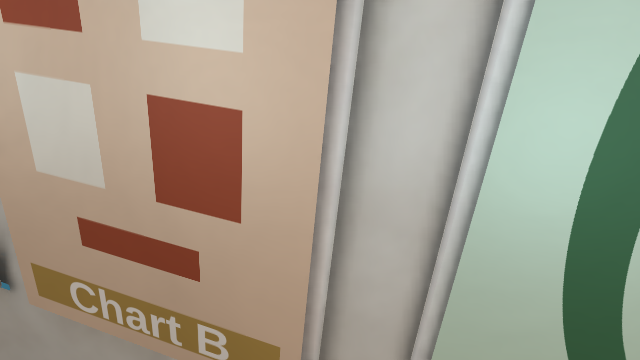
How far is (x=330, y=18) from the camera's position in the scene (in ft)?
1.656

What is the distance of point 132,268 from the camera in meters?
0.815

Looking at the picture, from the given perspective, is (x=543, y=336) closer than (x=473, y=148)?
No

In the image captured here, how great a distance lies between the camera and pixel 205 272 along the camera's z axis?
29.50 inches

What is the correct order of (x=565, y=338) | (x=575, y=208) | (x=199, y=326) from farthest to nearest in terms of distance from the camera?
(x=199, y=326) → (x=565, y=338) → (x=575, y=208)

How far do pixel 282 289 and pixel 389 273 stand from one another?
20.6 cm

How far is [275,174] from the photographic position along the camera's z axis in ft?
2.027

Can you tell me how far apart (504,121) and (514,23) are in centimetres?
12.1

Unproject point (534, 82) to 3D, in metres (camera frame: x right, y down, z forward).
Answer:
(0.268, -0.122, 0.457)

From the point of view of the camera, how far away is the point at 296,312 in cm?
71.1

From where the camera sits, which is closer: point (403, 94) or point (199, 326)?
point (403, 94)

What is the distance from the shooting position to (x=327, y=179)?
61.3 centimetres

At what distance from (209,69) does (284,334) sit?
0.524 metres

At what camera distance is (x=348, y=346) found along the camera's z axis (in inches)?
30.96

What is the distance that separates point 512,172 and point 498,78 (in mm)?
128

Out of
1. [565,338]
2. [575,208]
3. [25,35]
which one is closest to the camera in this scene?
[575,208]

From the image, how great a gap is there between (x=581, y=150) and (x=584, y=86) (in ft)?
0.264

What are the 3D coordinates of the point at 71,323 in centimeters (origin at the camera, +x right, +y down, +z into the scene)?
(-73.7, 42.6, 108.6)

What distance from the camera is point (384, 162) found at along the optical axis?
2.034ft

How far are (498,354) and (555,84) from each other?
435 mm

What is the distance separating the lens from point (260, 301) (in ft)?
2.396

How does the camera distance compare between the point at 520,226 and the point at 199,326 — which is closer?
the point at 520,226

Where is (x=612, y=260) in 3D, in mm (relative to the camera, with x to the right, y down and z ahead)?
(400, 110, 501)
